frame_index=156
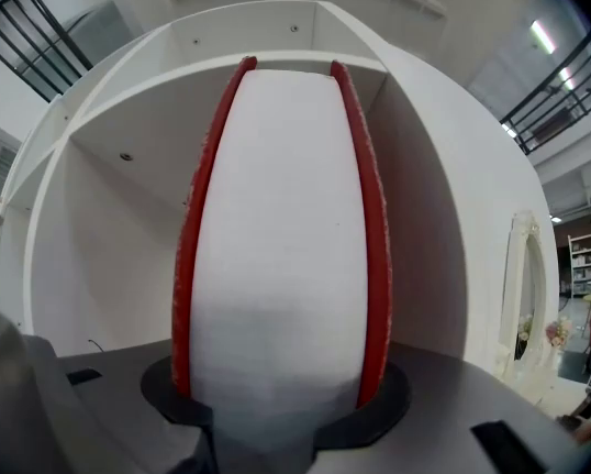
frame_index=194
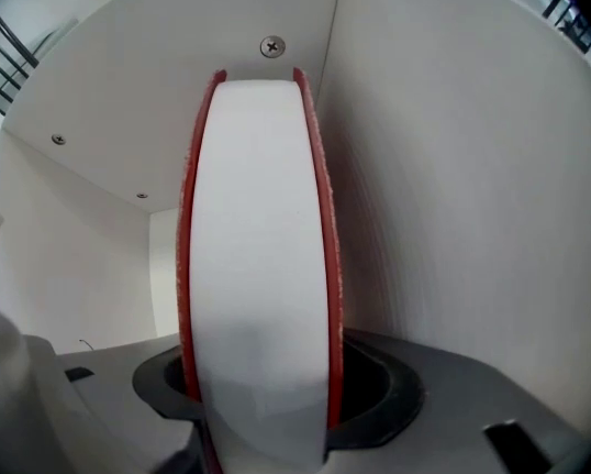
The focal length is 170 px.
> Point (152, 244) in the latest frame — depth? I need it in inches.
8.3 inches.
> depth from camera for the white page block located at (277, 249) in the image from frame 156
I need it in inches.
2.5 inches.
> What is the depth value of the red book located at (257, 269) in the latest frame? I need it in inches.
2.0 inches, roughly.
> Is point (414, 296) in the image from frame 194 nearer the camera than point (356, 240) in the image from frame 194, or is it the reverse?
Going with point (414, 296) in the image from frame 194.
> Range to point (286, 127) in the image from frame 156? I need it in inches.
Maybe 3.1 inches.
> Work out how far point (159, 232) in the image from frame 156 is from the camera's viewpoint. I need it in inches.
9.0 inches, roughly.
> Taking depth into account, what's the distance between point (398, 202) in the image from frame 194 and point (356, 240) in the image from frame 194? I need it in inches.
I'd say 1.4 inches.
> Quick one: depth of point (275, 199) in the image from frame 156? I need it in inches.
Point (275, 199) in the image from frame 156 sits about 2.7 inches away.
